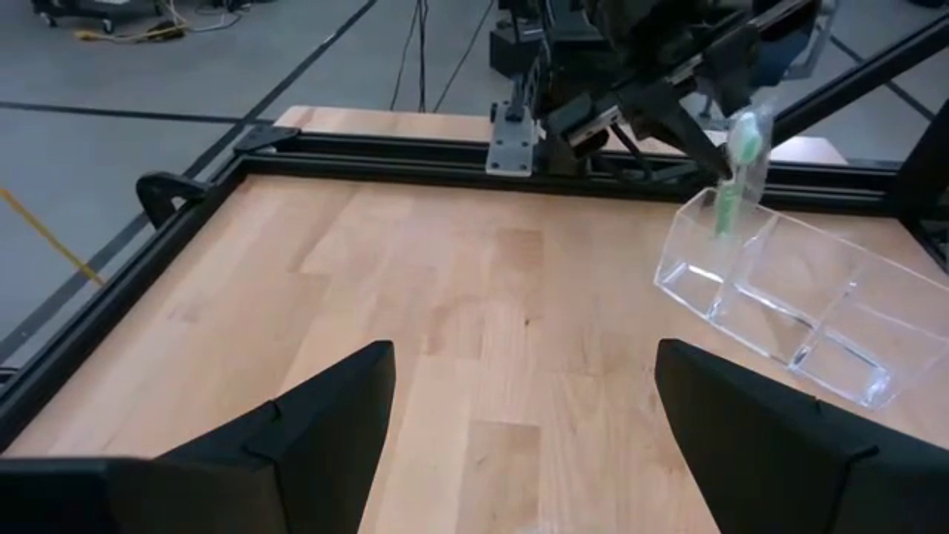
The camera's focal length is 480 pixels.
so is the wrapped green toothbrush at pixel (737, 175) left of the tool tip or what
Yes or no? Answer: No.
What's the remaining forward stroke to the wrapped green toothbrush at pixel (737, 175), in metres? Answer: 0.220 m.
